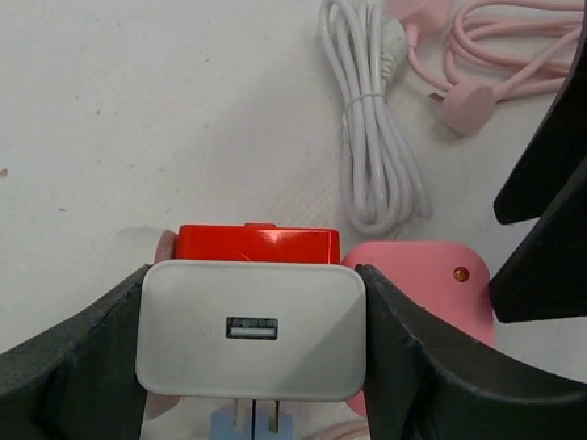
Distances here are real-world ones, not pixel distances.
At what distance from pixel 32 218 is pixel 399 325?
28.1 centimetres

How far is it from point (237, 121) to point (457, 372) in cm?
29.8

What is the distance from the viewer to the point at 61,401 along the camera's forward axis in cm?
7.8

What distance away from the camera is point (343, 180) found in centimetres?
33.8

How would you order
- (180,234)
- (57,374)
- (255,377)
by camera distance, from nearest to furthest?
(57,374)
(255,377)
(180,234)

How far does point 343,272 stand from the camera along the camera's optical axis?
12.4cm

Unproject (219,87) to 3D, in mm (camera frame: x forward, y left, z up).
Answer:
(362, 53, 95)

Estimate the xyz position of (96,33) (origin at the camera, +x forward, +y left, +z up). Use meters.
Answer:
(0.368, 0.146, 0.138)

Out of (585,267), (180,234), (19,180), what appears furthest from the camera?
(19,180)

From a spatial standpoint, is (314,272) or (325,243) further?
(325,243)

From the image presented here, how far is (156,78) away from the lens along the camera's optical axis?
14.13 inches

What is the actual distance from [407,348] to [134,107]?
307 mm

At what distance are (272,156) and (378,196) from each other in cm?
7.9

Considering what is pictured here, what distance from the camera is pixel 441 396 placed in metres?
0.07

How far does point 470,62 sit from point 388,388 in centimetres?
34.1

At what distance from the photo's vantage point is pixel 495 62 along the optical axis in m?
0.38

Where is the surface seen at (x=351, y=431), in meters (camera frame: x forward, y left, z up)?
(0.287, -0.032, -0.115)

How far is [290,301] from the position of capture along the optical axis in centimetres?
12.2

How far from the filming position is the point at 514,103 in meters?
0.39

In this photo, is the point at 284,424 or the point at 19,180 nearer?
the point at 284,424

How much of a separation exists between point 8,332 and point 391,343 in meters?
0.26

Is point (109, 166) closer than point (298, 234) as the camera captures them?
No

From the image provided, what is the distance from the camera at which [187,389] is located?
0.12m
